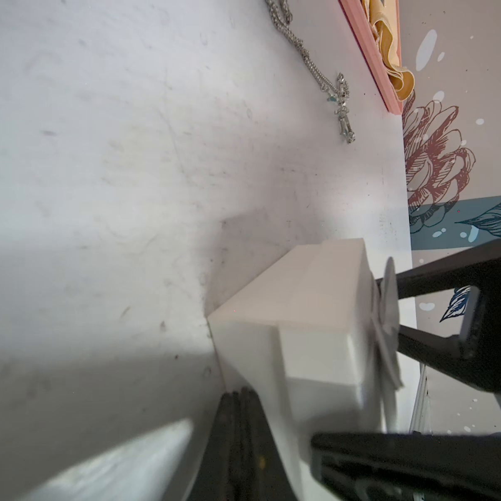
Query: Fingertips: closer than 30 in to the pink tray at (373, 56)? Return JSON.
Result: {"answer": true}
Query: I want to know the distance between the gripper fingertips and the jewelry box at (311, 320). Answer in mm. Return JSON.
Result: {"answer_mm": 41}
